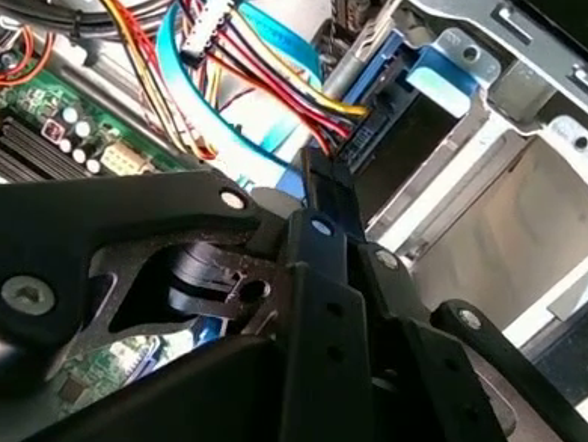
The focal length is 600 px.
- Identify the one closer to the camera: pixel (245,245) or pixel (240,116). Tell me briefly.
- Pixel (245,245), it seems.
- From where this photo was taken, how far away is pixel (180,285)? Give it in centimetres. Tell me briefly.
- I'd say 10.9 cm.
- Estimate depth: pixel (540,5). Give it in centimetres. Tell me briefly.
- It's roughly 12.6 cm from the lens.
